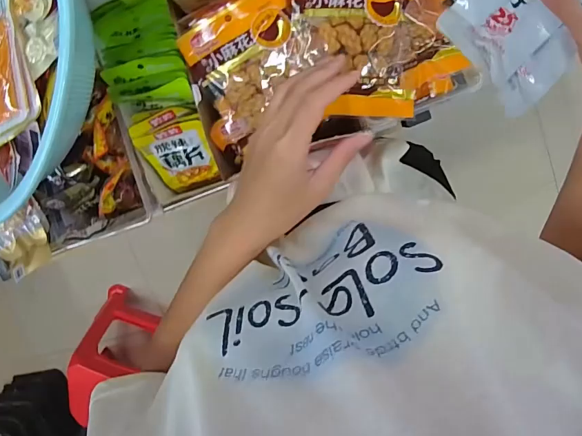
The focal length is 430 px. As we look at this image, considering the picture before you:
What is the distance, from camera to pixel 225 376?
246 mm

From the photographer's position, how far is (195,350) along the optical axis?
0.28 metres

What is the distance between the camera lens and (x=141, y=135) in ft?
1.56

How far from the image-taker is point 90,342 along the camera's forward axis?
4.652ft

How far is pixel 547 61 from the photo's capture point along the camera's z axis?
0.894 feet

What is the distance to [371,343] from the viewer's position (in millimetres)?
224

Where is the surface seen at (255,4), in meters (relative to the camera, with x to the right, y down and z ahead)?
(-0.042, -0.220, 0.402)

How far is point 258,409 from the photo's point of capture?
21.1cm

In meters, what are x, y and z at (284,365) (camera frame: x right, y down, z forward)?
(-0.005, 0.086, 0.237)

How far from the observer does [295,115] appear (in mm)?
317

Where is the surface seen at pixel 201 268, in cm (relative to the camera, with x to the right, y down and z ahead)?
(-8.1, 4.6, 37.8)

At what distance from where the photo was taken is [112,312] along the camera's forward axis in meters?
1.52
